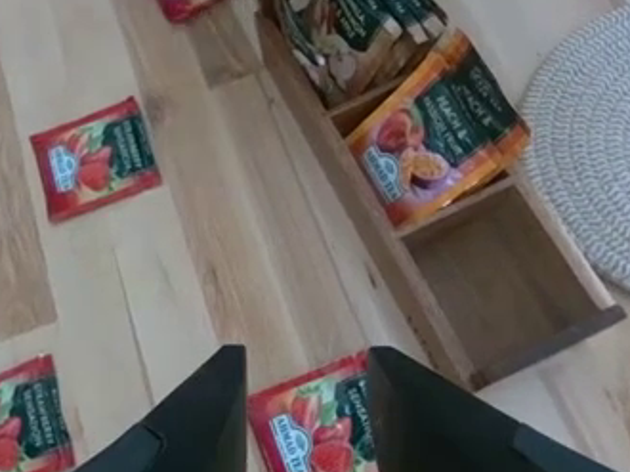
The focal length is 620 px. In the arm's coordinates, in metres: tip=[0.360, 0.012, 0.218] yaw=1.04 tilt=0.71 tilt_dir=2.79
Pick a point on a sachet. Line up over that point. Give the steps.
Sachet: at (317, 457)
Going straight down, the gripper lands at: (331, 442)
Gap right in the image ≈ -0.008 m
Gap up in the image ≈ -0.007 m
Image right, in the arm's axes = (cos(yaw), sin(yaw)) = (cos(1.04), sin(1.04)) = (0.506, 0.862)
Image up, in the arm's axes = (-sin(yaw), cos(yaw)) = (-0.862, 0.506)
Move = gap right · image right + gap up · image up = -0.008 · (0.506, 0.862) + (-0.007) · (-0.862, 0.506) = (0.002, -0.010) m
Target = tip + move = (0.360, 0.012) + (0.002, -0.010) = (0.362, 0.002) m
Distance to move = √(0.002² + (-0.010)²) = 0.010 m
Lined up already (within 0.02 m)? 0.010 < 0.02, so yes
